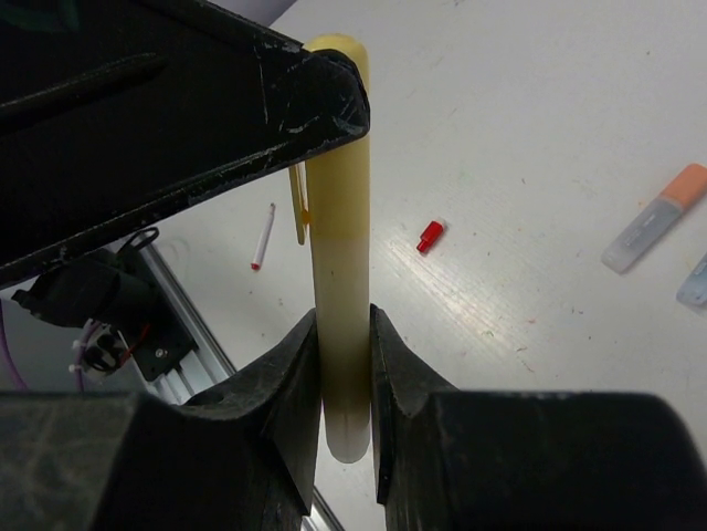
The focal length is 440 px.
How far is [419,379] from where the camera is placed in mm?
84

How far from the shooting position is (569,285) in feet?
1.294

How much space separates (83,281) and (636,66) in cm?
61.3

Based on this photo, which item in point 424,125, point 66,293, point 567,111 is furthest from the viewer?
point 424,125

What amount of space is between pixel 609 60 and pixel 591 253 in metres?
0.230

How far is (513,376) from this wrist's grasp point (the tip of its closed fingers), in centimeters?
28.3

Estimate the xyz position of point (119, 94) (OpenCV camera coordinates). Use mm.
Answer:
(-41, -28, 73)

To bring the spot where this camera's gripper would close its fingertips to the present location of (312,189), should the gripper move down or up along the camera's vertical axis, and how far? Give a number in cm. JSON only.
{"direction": "up", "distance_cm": 3.5}

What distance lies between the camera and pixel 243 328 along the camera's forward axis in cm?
49.6

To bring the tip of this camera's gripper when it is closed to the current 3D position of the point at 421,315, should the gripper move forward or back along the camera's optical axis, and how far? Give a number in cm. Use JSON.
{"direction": "forward", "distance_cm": 28.2}

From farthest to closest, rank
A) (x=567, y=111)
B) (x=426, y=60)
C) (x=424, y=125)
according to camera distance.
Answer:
(x=426, y=60) > (x=424, y=125) > (x=567, y=111)

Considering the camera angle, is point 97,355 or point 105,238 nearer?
point 105,238

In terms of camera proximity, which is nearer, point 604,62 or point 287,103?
point 287,103

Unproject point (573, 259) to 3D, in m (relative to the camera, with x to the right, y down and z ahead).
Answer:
(0.197, -0.004, 0.402)

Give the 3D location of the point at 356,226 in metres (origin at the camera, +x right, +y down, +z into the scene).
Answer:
(-0.001, -0.009, 0.106)

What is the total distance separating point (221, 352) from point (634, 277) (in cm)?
42.7

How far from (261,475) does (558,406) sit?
1.73 inches

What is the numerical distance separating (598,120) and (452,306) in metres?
0.248

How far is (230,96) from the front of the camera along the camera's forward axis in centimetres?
7.6

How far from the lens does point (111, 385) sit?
1.732 feet

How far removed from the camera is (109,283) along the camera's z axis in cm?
45.7

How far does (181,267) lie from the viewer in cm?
56.2

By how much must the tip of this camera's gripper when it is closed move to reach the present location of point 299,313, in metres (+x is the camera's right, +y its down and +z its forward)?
(-0.063, 0.037, 0.330)

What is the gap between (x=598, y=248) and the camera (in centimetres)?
39.9

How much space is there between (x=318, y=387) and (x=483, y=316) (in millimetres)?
326

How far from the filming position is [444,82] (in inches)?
20.91
